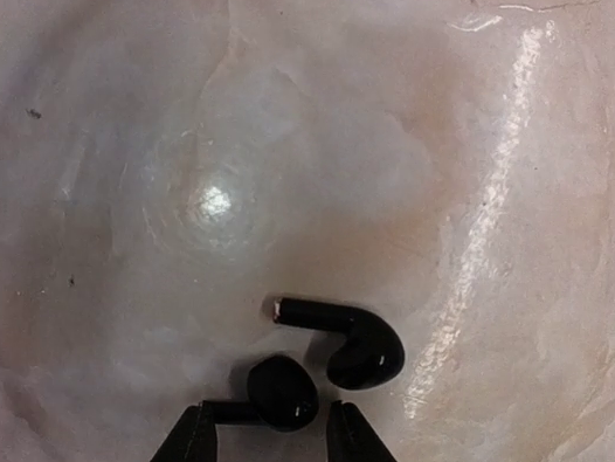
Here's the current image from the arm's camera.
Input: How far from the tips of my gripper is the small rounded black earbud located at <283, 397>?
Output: 0.008 m
